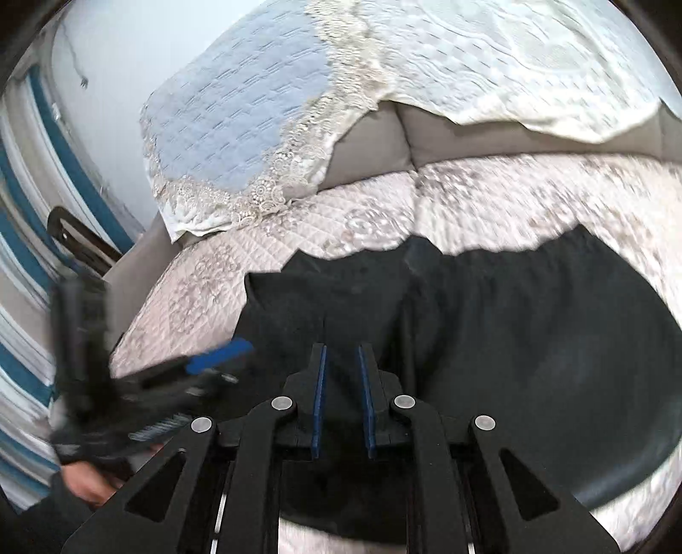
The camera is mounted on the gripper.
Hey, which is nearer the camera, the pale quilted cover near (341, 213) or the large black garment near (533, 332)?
large black garment
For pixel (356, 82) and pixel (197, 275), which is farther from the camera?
pixel (197, 275)
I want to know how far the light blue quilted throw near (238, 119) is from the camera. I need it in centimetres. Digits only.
45.4
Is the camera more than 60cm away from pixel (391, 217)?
no
